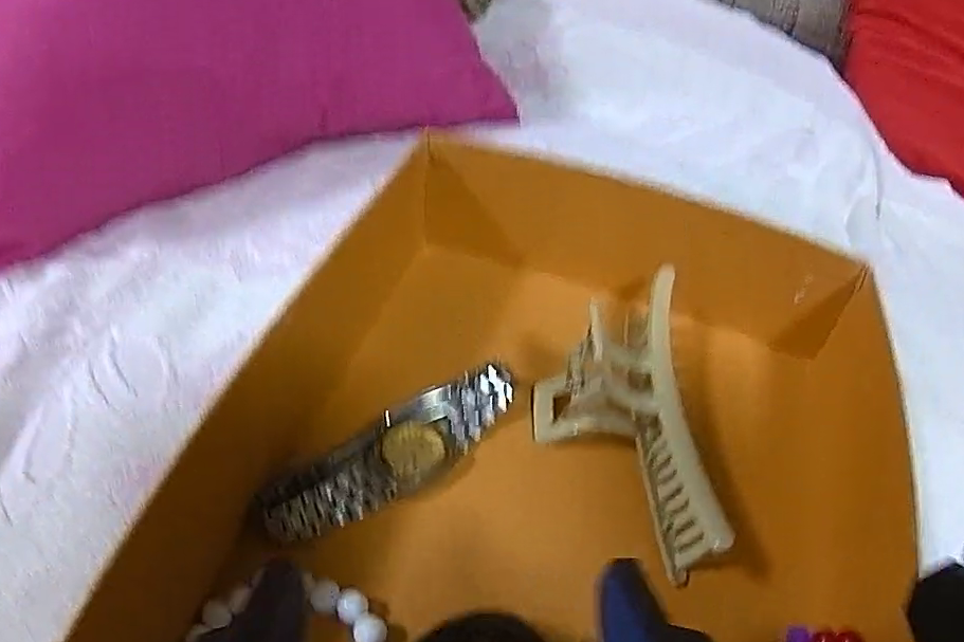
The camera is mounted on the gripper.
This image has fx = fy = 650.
The red cushion at <950, 122> won't move. To reach it, does the silver wristwatch at <421, 437> go up or down in the image?
Answer:
up
Does the silver wristwatch at <421, 437> appear to the left or to the right of the red cushion at <950, 122> in the frame?
Answer:
left
Does the silver wristwatch at <421, 437> come in narrower than 1cm?
Answer:
no
The silver wristwatch at <421, 437> is fixed in place. Closer to the camera or farther from it: which way does the red cushion at <950, 122> have to go to reach it?
Answer:
closer
